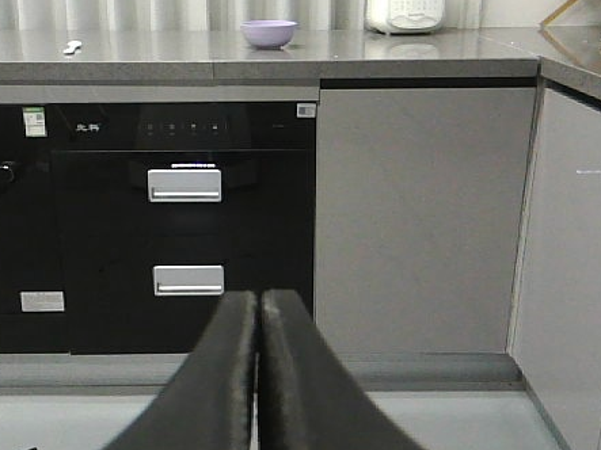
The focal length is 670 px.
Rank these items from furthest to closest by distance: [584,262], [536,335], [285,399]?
[536,335], [584,262], [285,399]

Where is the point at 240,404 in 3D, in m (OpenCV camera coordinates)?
(-0.007, 0.022, 0.084)

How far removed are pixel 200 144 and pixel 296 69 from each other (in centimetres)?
26.4

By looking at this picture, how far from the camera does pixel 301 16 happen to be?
1.98 meters

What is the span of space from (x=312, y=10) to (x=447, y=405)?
3.773ft

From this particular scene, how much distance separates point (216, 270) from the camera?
5.130 ft

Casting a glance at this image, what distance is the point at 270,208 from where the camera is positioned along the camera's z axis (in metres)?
1.51

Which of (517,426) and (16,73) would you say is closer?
(16,73)

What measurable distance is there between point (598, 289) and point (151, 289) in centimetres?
93.2

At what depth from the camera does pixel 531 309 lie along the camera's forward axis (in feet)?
5.02

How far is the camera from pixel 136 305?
1.59 m

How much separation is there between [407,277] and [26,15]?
132.1cm

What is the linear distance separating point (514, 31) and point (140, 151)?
42.83 inches

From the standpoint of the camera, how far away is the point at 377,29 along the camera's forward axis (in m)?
1.81

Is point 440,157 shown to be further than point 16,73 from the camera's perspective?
Yes

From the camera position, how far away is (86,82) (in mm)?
1372

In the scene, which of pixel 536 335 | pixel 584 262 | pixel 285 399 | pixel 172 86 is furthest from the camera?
pixel 536 335

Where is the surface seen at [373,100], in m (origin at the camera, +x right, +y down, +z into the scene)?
(0.155, -0.263, 1.421)

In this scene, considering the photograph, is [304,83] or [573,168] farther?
[304,83]

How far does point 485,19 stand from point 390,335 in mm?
975

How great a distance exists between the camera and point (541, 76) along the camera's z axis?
140.5 cm

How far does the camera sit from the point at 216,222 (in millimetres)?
1517

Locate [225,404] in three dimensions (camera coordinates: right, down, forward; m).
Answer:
(-0.009, 0.021, 0.082)
